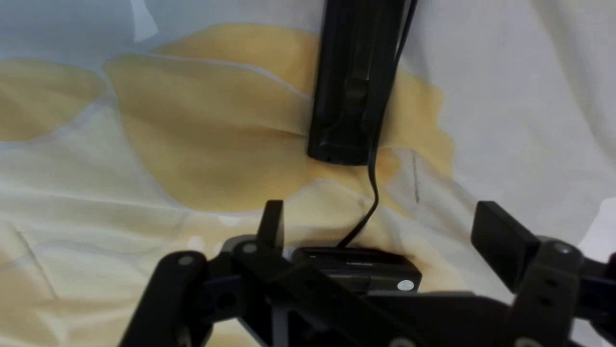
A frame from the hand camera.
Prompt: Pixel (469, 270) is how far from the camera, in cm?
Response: I'd say 29.7 cm.

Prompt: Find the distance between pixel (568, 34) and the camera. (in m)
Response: That's 0.246 m.

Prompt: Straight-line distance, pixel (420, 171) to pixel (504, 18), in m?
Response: It's about 0.115 m.

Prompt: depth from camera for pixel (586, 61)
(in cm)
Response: Close to 25.3 cm.

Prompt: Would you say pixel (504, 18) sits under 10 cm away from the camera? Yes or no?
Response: no

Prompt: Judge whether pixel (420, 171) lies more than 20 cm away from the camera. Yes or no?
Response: yes

